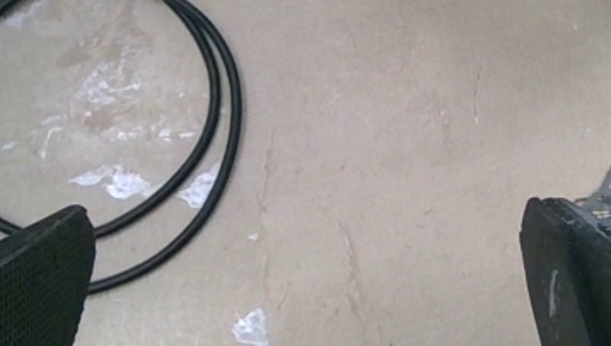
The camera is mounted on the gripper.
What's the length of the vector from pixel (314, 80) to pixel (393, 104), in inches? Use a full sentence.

The distance of pixel (314, 80) from pixel (393, 104) is about 1.6 inches.

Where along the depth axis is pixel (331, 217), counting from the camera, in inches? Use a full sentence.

From the lens, pixel (331, 217) is about 13.9 inches away.

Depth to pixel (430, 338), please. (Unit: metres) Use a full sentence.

The z-distance from the camera to pixel (430, 338) is 0.341 metres.

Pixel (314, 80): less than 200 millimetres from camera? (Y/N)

N

